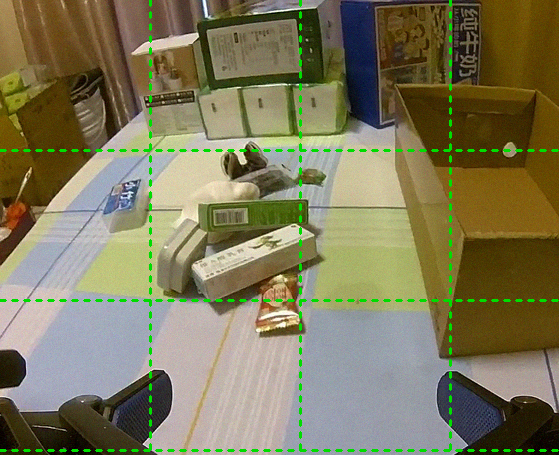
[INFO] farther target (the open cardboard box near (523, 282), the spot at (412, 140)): the spot at (412, 140)
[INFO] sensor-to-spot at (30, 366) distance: 0.362 meters
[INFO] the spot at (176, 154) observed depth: 0.712 meters
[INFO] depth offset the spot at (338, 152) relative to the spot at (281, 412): 0.339 meters
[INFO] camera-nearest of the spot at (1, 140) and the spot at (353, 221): the spot at (353, 221)
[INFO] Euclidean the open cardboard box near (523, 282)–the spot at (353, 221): 0.254 meters
